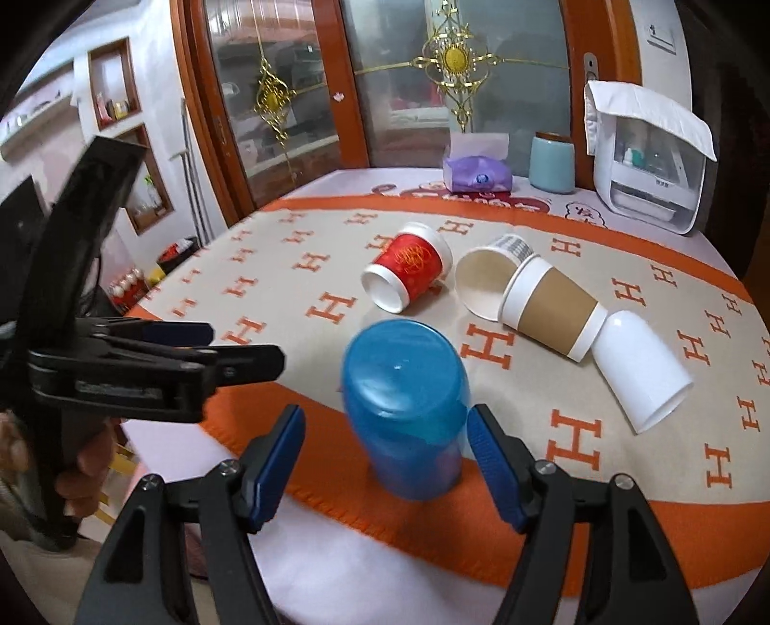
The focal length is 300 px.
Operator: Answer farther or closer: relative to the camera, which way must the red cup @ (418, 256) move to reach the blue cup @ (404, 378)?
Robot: Closer.
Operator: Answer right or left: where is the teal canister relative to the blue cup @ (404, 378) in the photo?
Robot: Right.
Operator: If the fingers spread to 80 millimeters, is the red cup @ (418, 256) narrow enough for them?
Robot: Yes.
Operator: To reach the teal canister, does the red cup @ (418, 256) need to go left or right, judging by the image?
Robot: Right.
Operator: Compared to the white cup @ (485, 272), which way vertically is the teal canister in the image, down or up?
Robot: Up.
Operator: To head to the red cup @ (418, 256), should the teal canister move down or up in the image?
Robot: Down.
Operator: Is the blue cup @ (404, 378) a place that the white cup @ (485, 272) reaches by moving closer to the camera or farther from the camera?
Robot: Closer.
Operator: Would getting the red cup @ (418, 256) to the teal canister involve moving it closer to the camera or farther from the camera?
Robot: Farther.
